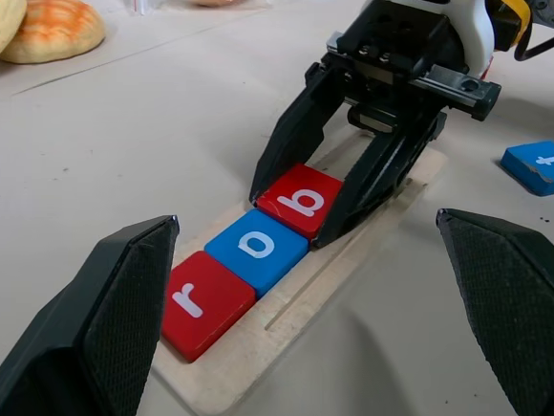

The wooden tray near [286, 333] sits 4.9 in from the camera.
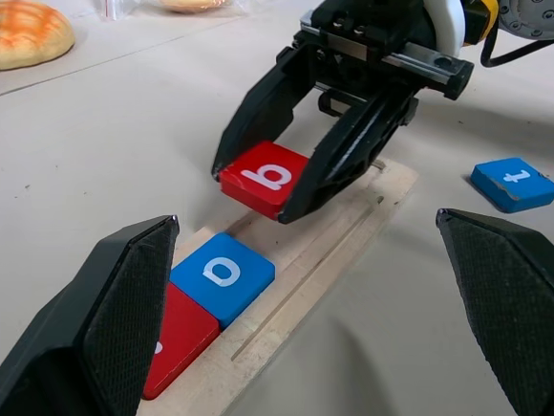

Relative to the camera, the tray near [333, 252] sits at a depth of 6.3 in.
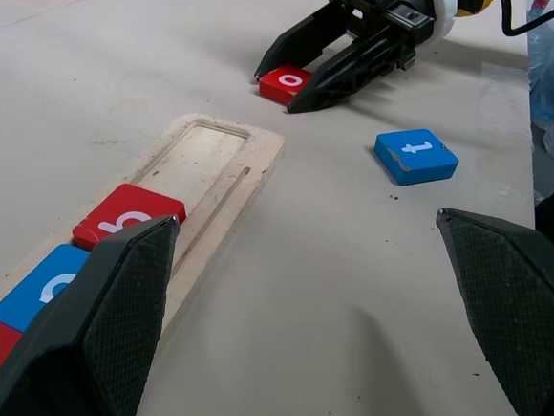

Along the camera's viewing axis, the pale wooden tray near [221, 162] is 7.0 in out.
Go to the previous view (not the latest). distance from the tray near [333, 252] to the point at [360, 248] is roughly 0.5 in
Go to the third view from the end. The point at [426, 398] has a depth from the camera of 4.3 in.
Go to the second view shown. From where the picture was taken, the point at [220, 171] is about 5.9 in away.
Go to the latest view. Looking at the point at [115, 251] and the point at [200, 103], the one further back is the point at [200, 103].
